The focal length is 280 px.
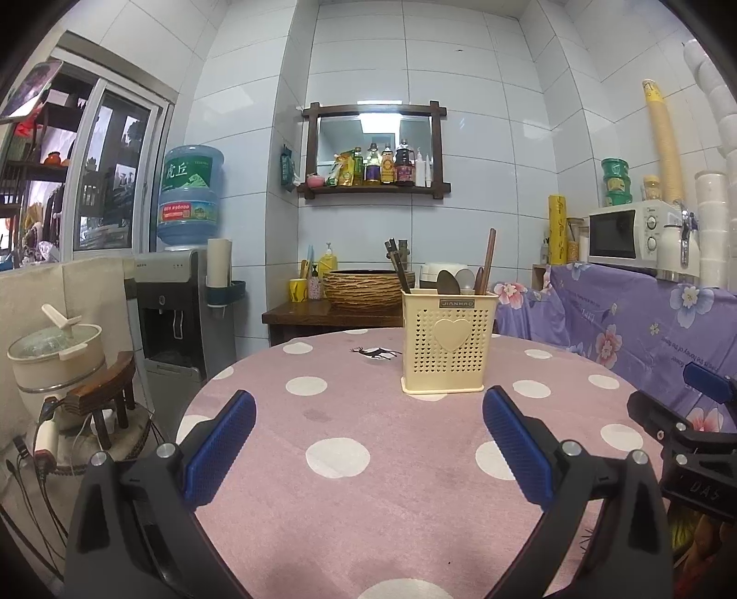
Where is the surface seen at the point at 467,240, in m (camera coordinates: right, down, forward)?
(0.512, -0.362, 1.380)

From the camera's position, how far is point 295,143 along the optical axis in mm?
1234

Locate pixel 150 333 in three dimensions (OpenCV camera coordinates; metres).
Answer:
(-0.844, 0.093, 0.849)

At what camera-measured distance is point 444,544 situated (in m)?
0.154

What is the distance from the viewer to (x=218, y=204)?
1017 millimetres

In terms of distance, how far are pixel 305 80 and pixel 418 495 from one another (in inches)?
72.65

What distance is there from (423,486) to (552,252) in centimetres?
135.7

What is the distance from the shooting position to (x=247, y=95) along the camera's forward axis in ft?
3.005

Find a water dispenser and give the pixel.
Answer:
[180,295]

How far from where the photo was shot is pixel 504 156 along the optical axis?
1.273 m

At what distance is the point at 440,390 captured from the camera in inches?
16.48

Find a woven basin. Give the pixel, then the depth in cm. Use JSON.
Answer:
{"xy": [363, 287], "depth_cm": 101.9}

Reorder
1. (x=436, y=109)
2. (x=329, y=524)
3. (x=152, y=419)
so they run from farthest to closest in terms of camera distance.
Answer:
(x=436, y=109), (x=152, y=419), (x=329, y=524)

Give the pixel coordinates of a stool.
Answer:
(106, 389)

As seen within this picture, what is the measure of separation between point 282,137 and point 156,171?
0.596m

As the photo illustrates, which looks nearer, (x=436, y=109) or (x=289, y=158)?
(x=289, y=158)

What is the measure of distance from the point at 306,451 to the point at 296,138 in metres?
1.460

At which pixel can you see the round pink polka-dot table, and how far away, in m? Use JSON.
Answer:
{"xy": [341, 414], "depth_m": 0.361}

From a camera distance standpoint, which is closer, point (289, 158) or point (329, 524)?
point (329, 524)

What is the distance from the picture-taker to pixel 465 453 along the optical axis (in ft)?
0.885

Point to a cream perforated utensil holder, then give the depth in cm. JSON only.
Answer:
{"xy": [445, 342], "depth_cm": 40.1}

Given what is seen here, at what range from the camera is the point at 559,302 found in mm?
1026
